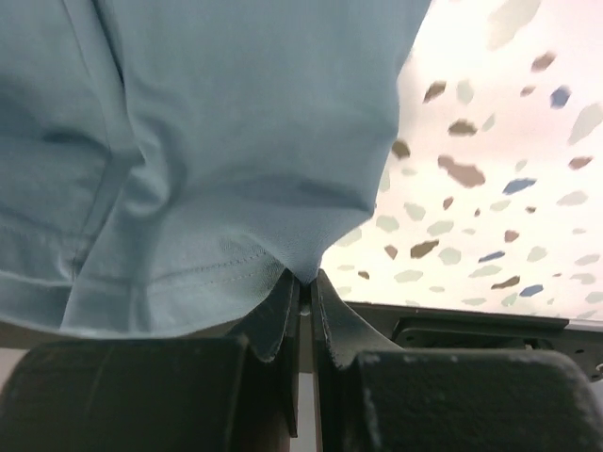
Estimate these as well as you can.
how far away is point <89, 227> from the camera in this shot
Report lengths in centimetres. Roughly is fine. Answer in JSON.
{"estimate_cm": 19}
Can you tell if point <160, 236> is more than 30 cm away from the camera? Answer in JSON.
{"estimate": false}
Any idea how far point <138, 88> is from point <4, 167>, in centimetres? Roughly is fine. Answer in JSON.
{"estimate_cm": 8}
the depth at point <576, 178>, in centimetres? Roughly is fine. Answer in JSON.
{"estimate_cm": 19}
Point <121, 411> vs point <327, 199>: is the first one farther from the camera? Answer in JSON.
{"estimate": false}
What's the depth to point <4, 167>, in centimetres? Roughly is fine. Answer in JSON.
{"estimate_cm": 17}
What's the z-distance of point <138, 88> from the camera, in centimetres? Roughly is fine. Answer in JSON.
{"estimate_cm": 16}
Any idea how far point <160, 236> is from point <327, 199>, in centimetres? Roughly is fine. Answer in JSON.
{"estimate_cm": 8}
